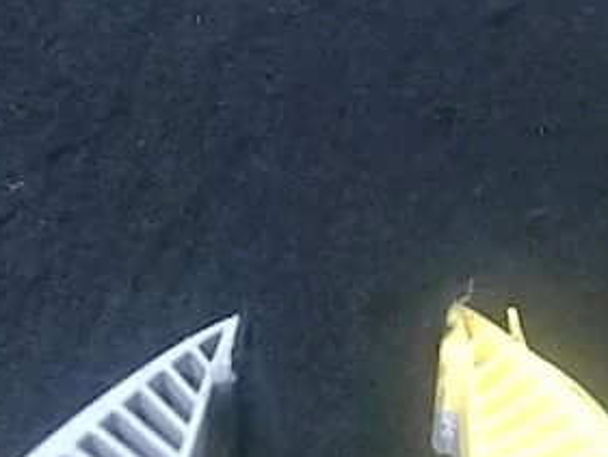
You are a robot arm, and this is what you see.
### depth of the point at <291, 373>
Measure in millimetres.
About 175 mm.

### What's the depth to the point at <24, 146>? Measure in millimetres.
About 205 mm.

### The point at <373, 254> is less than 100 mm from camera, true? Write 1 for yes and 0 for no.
0

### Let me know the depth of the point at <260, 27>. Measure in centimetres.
About 22.6 cm.

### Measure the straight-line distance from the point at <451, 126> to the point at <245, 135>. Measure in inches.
About 1.7 in.

